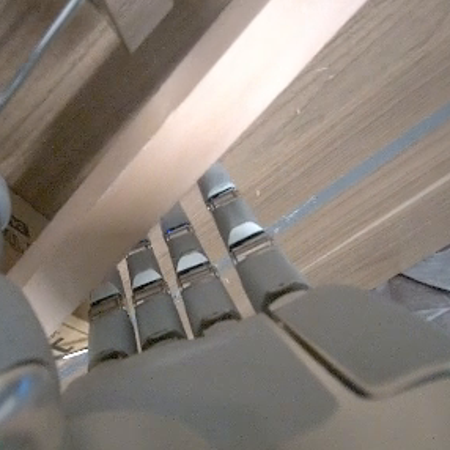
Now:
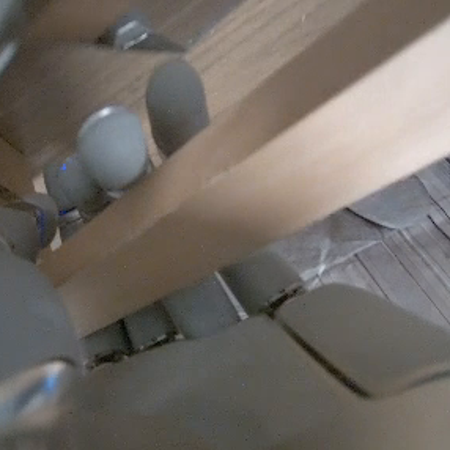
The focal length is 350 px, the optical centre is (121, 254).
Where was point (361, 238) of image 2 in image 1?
[429, 306]
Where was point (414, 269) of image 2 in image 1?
out of view
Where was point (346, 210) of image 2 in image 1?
[402, 277]
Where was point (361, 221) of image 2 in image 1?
[424, 288]
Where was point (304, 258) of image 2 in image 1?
hidden
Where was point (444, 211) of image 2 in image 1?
out of view
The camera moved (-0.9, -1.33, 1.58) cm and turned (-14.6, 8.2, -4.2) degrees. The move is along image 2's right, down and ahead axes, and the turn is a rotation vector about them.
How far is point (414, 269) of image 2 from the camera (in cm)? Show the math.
In image 1: out of view, so can't triangulate
Estimated depth ≈ 42.1 cm
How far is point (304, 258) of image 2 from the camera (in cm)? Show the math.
In image 1: hidden, so can't triangulate
Estimated depth ≈ 48.4 cm
